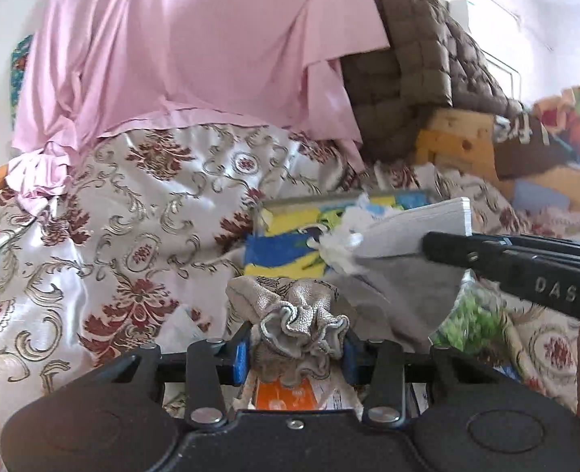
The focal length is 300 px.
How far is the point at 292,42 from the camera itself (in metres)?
0.912

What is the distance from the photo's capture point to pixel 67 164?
24.68 inches

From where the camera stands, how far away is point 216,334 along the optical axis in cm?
30.1

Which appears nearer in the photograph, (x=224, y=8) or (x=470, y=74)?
(x=470, y=74)

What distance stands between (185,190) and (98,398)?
1.809 feet

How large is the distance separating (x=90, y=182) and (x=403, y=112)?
2.553 ft

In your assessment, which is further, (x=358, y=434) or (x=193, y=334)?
(x=193, y=334)

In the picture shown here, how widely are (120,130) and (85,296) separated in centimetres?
50.0

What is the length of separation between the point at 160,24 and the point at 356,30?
0.628 meters

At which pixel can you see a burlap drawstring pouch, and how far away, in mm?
(300, 320), 117 mm

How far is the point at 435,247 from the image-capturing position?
15.9 cm

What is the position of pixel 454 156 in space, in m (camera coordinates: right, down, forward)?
(0.402, -0.200, 0.649)

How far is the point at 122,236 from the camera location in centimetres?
45.2

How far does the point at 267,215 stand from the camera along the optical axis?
55.8 cm

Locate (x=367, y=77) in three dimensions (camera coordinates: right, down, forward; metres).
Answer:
(0.218, -0.459, 0.767)

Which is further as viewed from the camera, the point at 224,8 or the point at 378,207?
the point at 224,8

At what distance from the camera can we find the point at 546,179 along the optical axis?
16.89 inches

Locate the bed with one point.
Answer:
(90,235)

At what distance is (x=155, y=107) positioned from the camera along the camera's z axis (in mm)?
774
